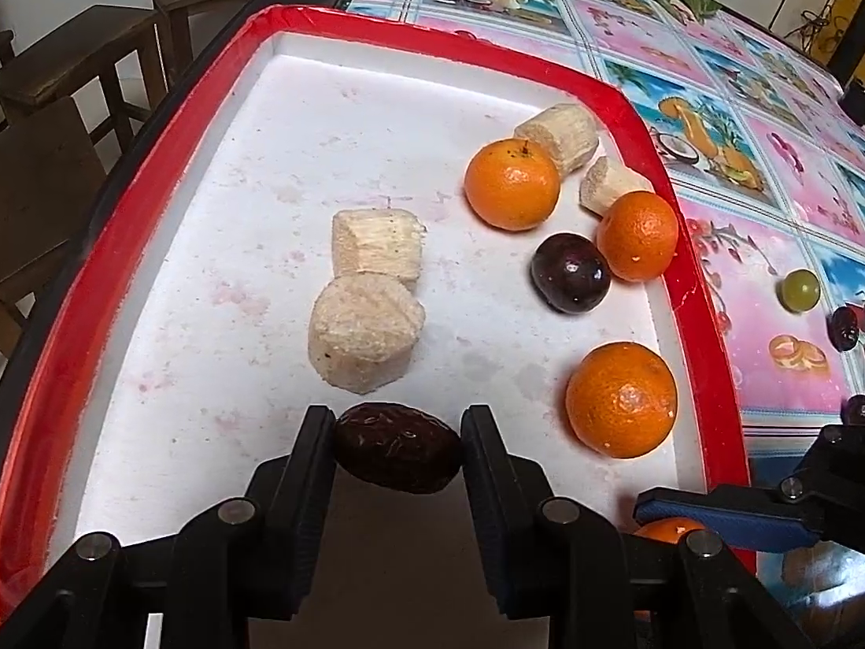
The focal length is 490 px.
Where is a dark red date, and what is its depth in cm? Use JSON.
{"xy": [398, 446], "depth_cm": 10.8}
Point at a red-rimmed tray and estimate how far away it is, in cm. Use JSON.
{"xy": [88, 313], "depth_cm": 11.9}
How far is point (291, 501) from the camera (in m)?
0.083
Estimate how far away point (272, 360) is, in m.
0.145
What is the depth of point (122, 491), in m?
0.114
